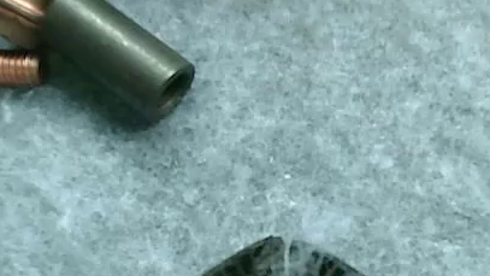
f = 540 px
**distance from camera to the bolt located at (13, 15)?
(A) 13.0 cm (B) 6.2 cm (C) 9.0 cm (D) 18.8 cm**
A

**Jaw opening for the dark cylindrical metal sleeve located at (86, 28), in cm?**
1.6 cm

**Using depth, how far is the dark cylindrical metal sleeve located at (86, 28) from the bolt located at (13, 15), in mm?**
19 mm

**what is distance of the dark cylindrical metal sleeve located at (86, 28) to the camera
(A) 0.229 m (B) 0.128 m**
B

